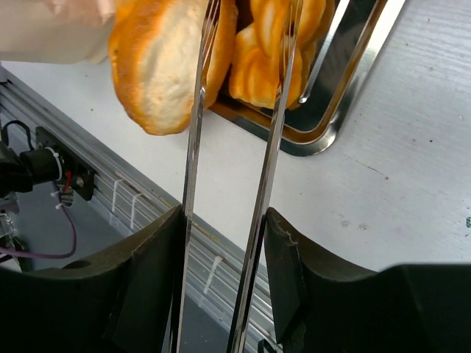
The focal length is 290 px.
(1) Forward gap along the gripper's pointing direction between gripper tips and the silver tray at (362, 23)?
Solution: 14 cm
(2) In a straight line, how far is the split round roll at (154, 42) from the fingertips?
Solution: 15 cm
(3) Is the fingertip distance to the bag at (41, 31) shorter than 19 cm? Write 1 for yes and 0 for no.
Solution: 0
(4) What lateral offset do the fingertips have to make up to be aligned with the silver tray?
Solution: right: 10 cm
